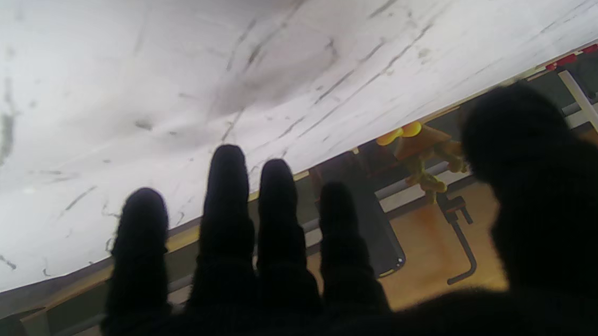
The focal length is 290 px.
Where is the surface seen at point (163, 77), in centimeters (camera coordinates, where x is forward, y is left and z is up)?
(9.8, 4.6, 3.1)

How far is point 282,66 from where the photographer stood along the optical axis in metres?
0.122

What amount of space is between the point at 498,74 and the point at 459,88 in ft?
0.182

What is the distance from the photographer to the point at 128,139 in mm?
128

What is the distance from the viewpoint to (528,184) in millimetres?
59

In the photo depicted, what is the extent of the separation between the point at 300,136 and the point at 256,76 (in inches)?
4.47

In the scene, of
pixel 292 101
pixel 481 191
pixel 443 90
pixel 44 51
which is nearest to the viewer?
pixel 44 51

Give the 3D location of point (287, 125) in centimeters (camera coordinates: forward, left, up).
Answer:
(19.3, 0.8, 2.9)

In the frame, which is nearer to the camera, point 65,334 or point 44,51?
point 44,51

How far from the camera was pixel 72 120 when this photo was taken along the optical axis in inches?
3.93

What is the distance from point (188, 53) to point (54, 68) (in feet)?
0.117

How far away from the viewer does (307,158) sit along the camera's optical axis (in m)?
0.327

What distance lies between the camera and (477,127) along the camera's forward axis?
0.232ft

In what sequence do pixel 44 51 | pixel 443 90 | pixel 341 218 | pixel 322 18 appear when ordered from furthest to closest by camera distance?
pixel 443 90
pixel 341 218
pixel 322 18
pixel 44 51

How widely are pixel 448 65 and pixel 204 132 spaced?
0.178 metres

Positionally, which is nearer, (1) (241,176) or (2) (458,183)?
(1) (241,176)

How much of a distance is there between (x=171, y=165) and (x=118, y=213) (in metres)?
0.094

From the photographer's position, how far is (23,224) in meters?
0.171

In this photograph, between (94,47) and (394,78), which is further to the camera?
(394,78)

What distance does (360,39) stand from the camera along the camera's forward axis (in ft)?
0.416

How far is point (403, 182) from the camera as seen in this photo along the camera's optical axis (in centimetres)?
61.8

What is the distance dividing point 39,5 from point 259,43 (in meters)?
0.059

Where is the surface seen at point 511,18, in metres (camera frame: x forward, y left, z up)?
(0.176, -0.129, 0.090)
